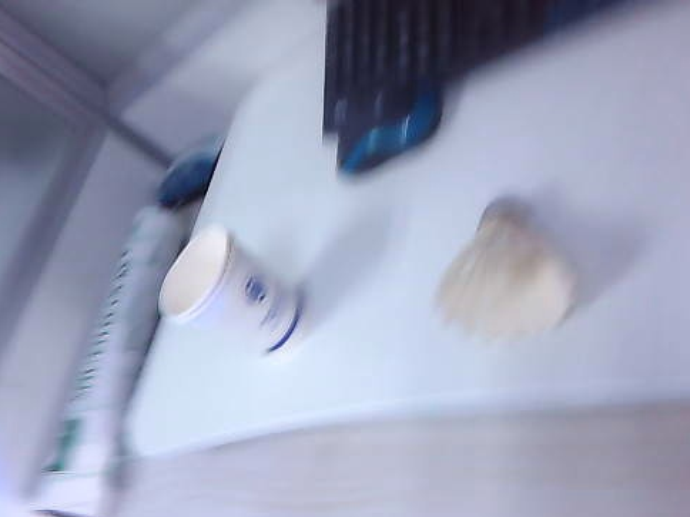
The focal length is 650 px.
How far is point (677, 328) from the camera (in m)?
0.286
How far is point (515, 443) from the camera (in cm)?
38.3
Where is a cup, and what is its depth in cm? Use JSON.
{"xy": [228, 294], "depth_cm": 42.8}
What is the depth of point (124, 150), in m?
0.940
